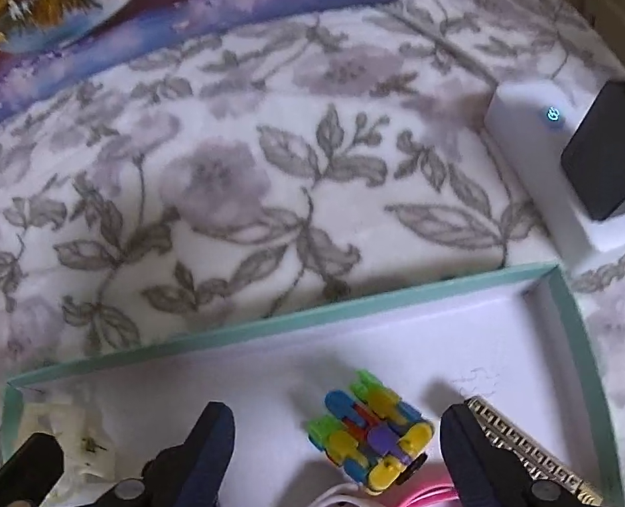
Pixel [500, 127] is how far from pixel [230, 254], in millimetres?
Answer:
172 mm.
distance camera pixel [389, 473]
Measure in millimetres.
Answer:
128 mm.
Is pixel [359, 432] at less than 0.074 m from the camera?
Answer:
No.
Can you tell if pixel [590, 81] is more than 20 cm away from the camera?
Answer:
Yes.
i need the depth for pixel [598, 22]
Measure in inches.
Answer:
13 in.
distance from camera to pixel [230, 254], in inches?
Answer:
8 in.
